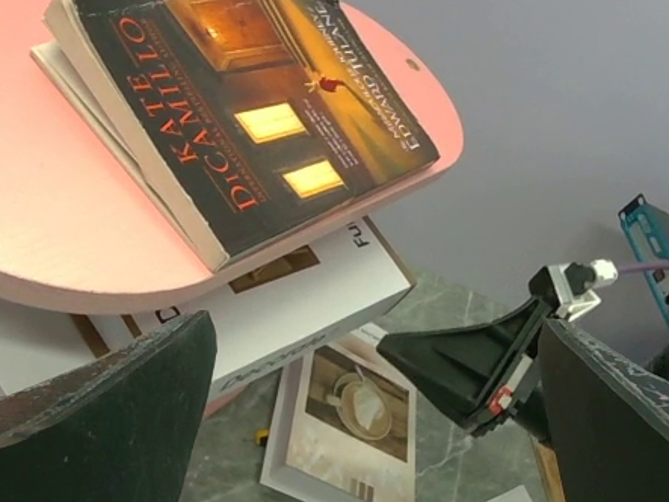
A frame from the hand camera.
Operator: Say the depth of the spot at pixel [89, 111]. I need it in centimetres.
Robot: ~28.5 centimetres
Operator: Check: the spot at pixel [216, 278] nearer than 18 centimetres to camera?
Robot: no
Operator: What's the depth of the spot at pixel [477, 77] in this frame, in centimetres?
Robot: ~75.0 centimetres
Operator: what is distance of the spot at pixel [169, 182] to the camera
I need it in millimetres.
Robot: ~271 millimetres
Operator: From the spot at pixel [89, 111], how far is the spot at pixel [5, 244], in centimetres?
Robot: ~7.6 centimetres
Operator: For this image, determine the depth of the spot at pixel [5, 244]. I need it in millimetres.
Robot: ~235 millimetres
